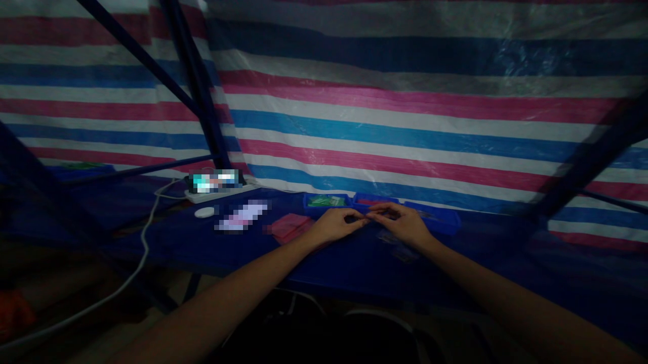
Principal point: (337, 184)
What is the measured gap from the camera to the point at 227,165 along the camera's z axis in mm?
662

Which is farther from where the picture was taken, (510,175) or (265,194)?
(265,194)

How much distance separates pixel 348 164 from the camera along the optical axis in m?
0.608

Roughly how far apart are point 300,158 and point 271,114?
208 millimetres

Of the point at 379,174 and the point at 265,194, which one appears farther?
the point at 265,194

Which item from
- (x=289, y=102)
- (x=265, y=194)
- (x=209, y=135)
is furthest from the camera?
(x=265, y=194)

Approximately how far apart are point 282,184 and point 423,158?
1.871ft

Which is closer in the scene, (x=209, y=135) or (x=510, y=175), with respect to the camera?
(x=510, y=175)

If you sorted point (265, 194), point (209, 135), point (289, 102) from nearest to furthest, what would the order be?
point (289, 102), point (209, 135), point (265, 194)

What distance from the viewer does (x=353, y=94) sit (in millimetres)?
510

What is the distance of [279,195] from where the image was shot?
2.441 feet

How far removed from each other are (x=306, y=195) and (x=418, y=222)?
13.23 inches

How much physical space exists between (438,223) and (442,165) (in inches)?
11.17

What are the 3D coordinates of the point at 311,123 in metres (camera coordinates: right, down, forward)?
(-0.087, -0.267, 0.543)

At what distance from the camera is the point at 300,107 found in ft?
1.726

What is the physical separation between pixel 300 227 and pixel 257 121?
499 millimetres

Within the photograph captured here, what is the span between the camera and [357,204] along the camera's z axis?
50.1 centimetres

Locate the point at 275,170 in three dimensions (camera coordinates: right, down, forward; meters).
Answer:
(-0.258, -0.074, 0.678)

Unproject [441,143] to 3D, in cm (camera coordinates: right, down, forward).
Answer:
(34.8, -18.3, 55.6)

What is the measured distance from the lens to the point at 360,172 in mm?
617

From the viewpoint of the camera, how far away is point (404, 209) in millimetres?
345

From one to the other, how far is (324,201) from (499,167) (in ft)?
1.904

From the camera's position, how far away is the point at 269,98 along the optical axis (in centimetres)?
51.5
